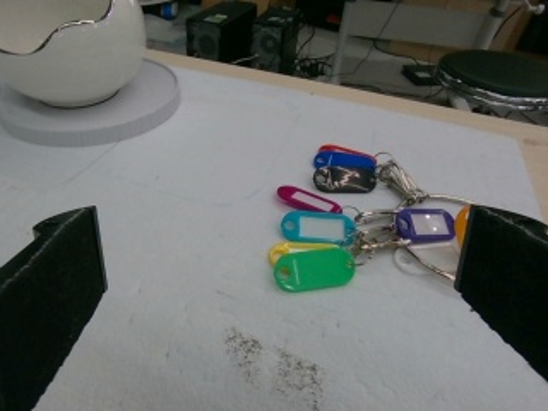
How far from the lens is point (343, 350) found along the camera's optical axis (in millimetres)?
187

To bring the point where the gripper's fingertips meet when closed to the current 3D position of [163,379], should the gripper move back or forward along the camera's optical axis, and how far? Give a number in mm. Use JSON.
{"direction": "forward", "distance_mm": 52}

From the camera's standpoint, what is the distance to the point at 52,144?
286 millimetres

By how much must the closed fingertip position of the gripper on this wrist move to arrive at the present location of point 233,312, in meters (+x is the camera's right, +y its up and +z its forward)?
(-0.020, -0.050, 0.082)

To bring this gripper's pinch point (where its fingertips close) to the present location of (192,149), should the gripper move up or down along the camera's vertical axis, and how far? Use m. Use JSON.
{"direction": "up", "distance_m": 0.052}

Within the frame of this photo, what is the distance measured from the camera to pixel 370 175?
0.934ft

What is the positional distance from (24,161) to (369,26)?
190.3cm

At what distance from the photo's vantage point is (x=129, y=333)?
0.588 feet

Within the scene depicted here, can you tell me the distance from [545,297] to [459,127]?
332 mm

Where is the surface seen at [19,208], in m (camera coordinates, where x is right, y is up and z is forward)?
(-0.169, -0.002, 0.233)

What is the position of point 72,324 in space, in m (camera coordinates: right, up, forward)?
(-0.040, -0.024, 0.071)

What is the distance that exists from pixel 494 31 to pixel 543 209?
1.646 metres

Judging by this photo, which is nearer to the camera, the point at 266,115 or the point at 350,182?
the point at 350,182

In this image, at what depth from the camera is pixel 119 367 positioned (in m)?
0.166

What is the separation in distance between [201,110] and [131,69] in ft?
0.239

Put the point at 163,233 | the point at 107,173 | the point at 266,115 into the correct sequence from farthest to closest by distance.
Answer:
the point at 266,115, the point at 107,173, the point at 163,233

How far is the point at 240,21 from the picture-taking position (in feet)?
5.336

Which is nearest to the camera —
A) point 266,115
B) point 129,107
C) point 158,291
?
point 158,291

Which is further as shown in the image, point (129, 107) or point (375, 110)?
point (375, 110)

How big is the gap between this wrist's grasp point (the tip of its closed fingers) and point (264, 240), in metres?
0.124

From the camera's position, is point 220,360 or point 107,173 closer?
point 220,360

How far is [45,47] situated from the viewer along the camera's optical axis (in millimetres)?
247

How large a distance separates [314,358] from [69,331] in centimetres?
13.6

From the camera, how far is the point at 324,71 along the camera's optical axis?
2.043 meters

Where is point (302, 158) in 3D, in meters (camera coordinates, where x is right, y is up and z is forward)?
(0.022, 0.038, 0.306)

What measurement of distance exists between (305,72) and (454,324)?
76.72 inches

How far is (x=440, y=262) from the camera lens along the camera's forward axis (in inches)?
9.24
